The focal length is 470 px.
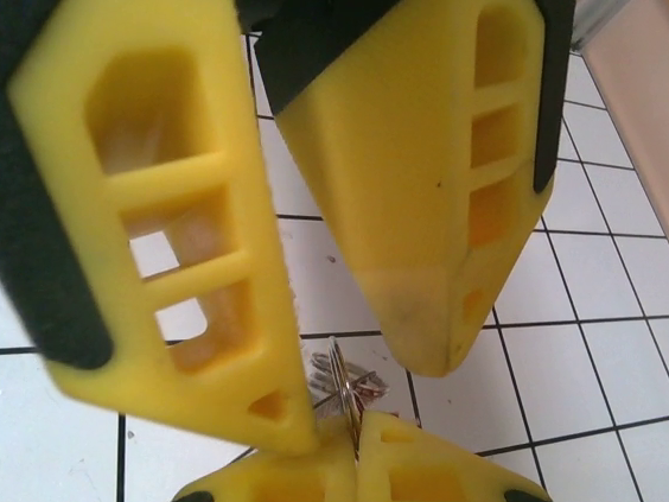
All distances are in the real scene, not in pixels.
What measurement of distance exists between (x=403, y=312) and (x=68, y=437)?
260mm

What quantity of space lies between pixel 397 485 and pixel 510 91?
60 millimetres

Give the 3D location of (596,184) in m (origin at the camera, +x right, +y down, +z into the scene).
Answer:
(0.316, -0.080, 0.558)

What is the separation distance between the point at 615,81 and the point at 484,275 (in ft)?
2.523

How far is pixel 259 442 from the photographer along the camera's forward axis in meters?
0.061

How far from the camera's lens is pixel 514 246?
79 mm

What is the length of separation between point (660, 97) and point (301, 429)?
2.469 ft

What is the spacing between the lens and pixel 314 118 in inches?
3.57

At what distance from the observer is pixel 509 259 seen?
3.11 inches

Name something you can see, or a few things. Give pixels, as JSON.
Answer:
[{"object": "thin silvery keyring", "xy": [345, 382]}]

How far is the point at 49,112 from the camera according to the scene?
0.039 meters

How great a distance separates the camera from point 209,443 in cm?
28.7

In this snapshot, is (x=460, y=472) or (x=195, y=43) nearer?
(x=195, y=43)

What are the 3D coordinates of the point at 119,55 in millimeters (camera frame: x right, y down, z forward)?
(-19, -17, 41)

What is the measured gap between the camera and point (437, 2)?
5.9 centimetres

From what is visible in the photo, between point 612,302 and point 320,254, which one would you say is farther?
point 612,302

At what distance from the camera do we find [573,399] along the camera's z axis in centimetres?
40.3

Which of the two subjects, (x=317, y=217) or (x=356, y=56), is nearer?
(x=356, y=56)
